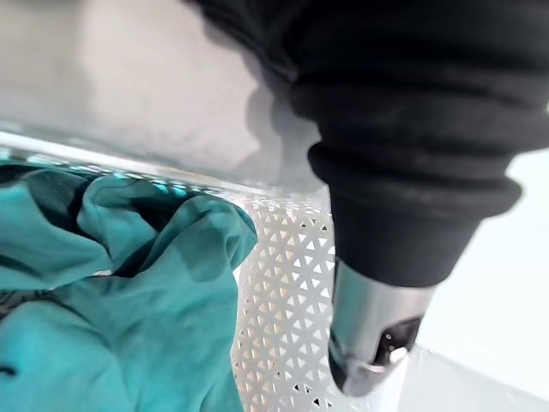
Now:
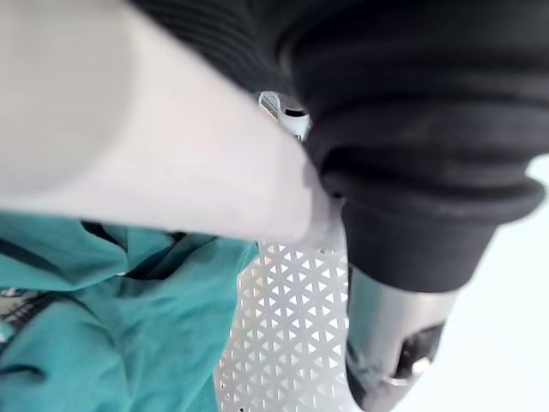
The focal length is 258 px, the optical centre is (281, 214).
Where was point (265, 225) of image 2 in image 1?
moved
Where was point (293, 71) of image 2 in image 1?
on the gripper
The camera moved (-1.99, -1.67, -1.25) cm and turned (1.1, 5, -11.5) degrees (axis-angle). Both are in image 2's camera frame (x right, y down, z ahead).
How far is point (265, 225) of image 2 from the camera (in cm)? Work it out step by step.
Same point in image 1: it moved, so can't triangulate
Depth ≈ 6.9 cm
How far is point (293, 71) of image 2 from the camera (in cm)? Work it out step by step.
Same point in image 1: it moves with the camera, so can't triangulate
Depth ≈ 6.0 cm
